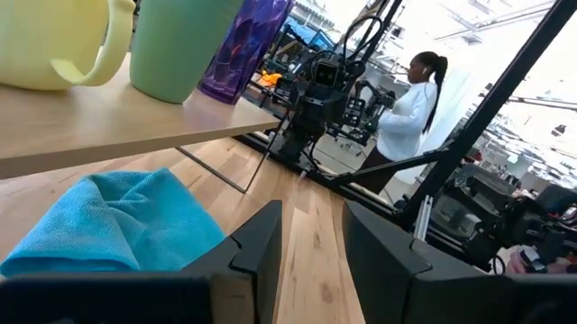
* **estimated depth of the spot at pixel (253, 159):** 70.7 centimeters.
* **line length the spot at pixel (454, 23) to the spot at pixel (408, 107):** 299.5 centimeters.
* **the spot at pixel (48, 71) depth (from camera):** 16.9 centimeters.
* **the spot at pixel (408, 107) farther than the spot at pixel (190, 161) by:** 146.7 centimeters.
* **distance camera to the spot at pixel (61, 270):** 22.5 centimeters.
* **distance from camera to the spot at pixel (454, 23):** 405.7 centimeters.
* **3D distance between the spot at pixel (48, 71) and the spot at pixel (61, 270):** 15.3 centimeters.
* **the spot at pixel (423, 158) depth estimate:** 74.6 centimeters.
